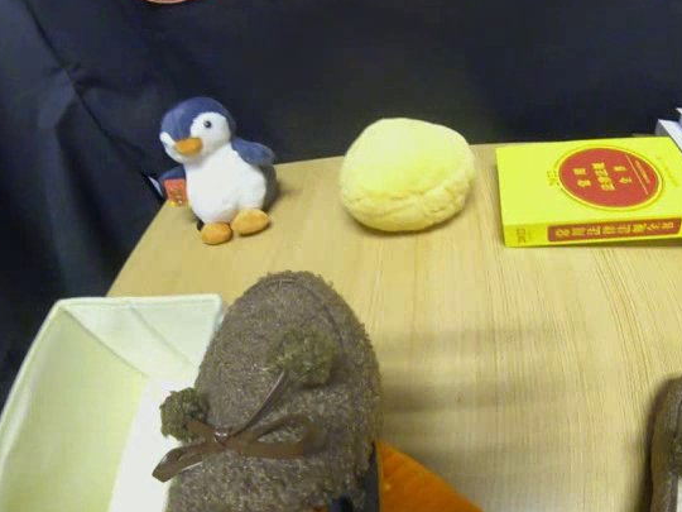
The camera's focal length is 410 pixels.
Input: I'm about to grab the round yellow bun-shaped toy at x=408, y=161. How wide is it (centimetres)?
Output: 15.9 centimetres.
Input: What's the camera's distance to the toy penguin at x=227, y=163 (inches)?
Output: 21.3 inches.
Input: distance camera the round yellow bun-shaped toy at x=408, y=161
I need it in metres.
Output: 0.448 metres.
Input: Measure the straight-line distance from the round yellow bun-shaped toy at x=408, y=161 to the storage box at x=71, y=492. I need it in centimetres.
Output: 54.0 centimetres.
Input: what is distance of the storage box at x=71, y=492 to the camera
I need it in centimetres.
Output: 27.5 centimetres.
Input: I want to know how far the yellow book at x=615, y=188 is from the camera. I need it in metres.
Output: 0.415 metres.
